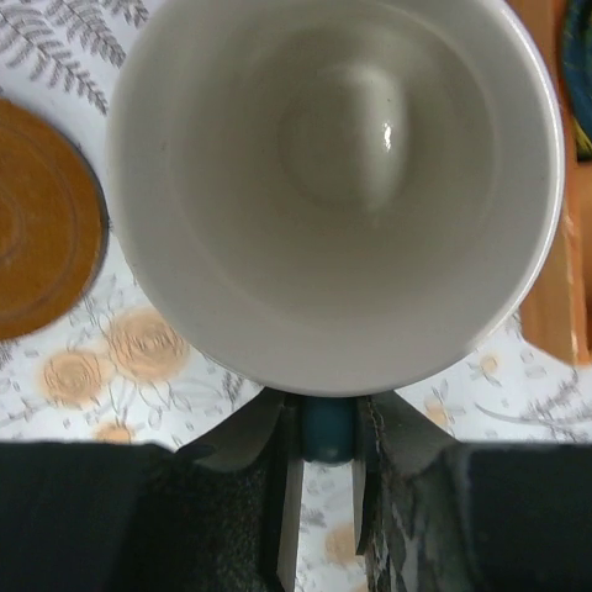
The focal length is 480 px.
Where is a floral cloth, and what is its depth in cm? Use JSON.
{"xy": [109, 375], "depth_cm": 23.9}
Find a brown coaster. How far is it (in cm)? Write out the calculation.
Pixel: (19, 221)
Opposite edges: (18, 109), (18, 334)
Apparent size = 334 - 109 = 225 px
Real size ≈ 9.9 cm
Depth = focal length · real size / apparent size = 480 · 9.9 / 225 = 21.1 cm
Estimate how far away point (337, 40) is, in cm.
10.4
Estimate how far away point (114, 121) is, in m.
0.08
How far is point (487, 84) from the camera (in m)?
0.09
